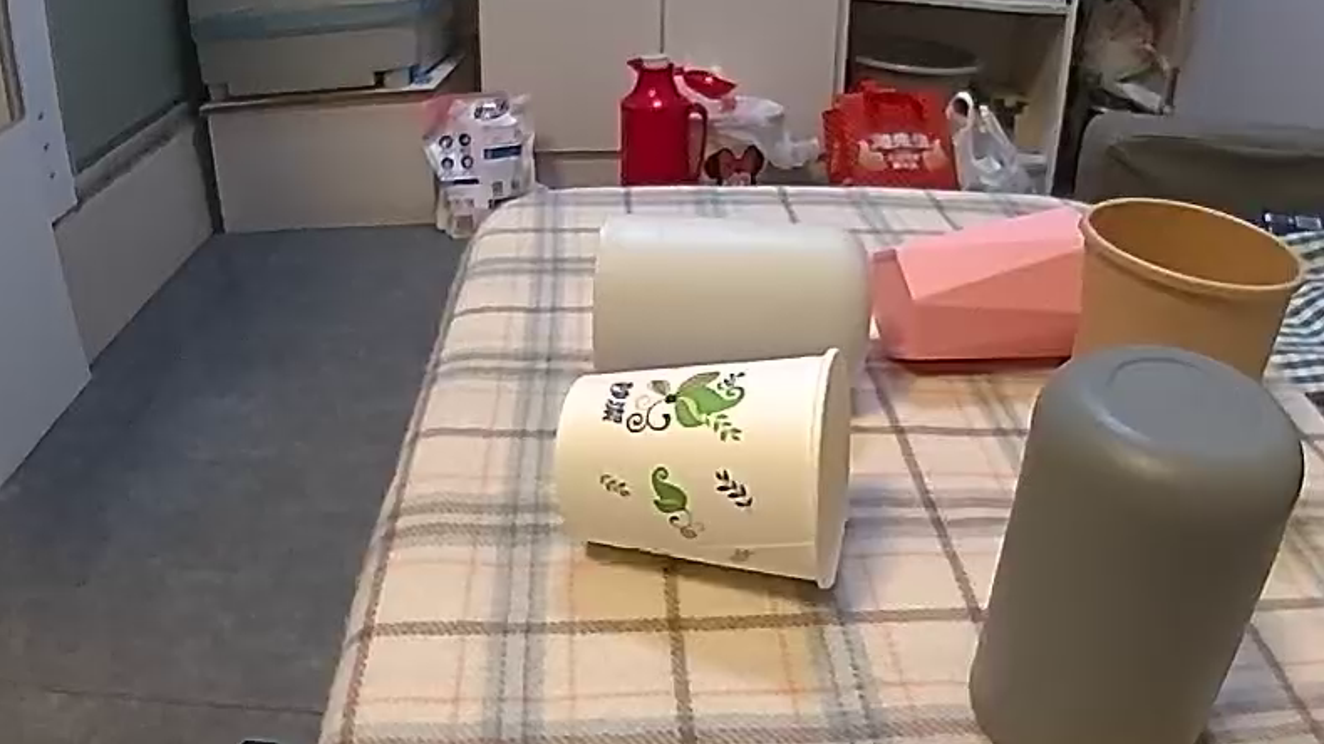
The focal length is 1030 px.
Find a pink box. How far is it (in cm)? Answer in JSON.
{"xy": [972, 305], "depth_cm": 41.8}
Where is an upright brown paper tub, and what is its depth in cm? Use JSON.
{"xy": [1180, 287], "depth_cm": 33.0}
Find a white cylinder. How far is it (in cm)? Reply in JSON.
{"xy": [728, 297], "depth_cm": 37.5}
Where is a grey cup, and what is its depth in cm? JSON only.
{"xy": [1140, 565], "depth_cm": 21.8}
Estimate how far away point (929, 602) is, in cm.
32.0
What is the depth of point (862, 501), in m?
0.362
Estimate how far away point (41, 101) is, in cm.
123.9
